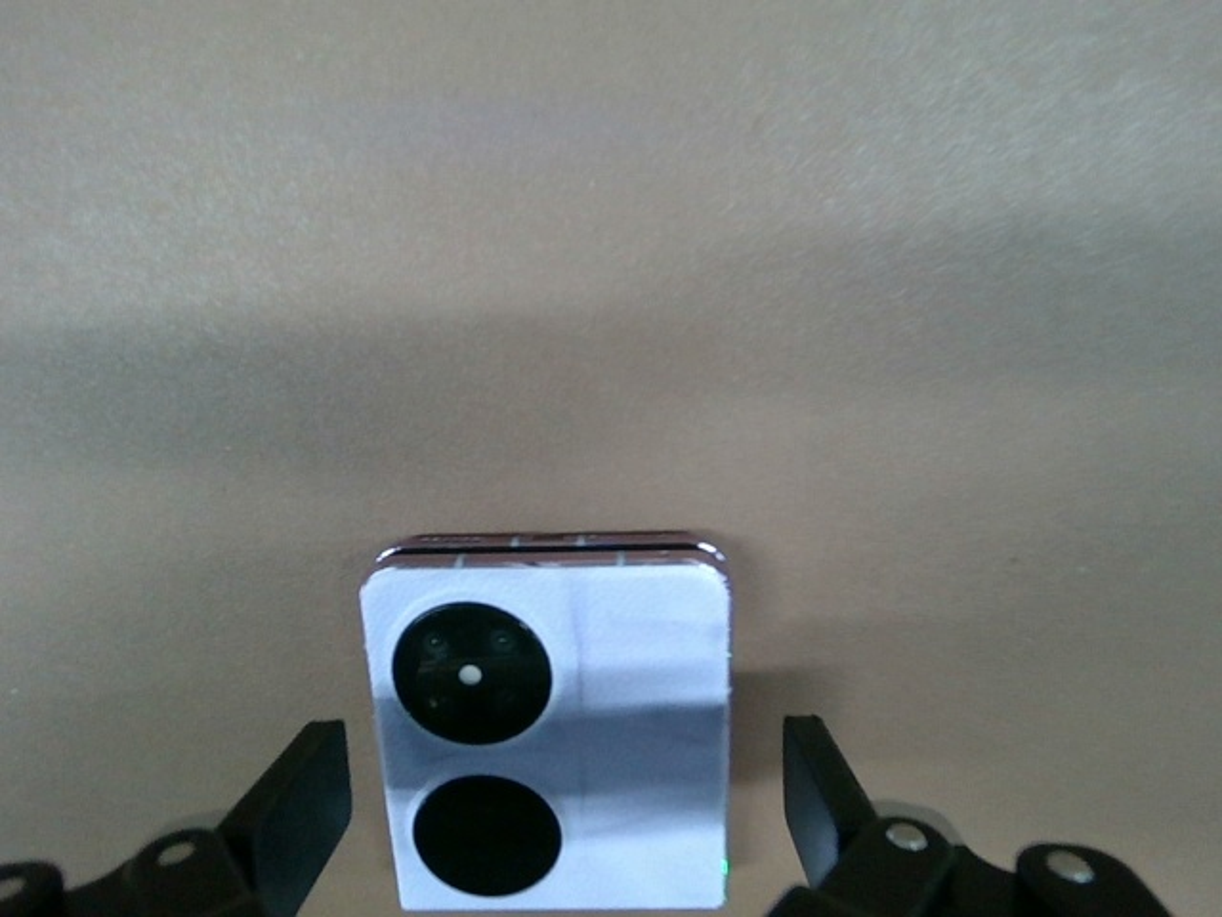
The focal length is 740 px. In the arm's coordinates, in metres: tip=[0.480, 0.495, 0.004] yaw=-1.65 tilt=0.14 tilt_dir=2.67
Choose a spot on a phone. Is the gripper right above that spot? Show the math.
Phone: pixel (548, 736)
Spot straight below the gripper: (566, 730)
Error right in the image: about -0.002 m
Error up in the image: about 0.009 m
Image right, in the arm's axes = (cos(yaw), sin(yaw)) = (cos(-1.65), sin(-1.65)) = (-0.079, -0.997)
Image up, in the arm's axes = (-sin(yaw), cos(yaw)) = (0.997, -0.079)
Move = error right * image right + error up * image up = -0.002 * (-0.079, -0.997) + 0.009 * (0.997, -0.079) = (0.009, 0.001) m
Target = tip + move = (0.480, 0.495) + (0.009, 0.001) = (0.489, 0.496) m
Distance to move = sqrt(0.009^2 + 0.001^2) = 0.009 m
Lined up (within 0.02 m)? 0.009 < 0.02, so yes
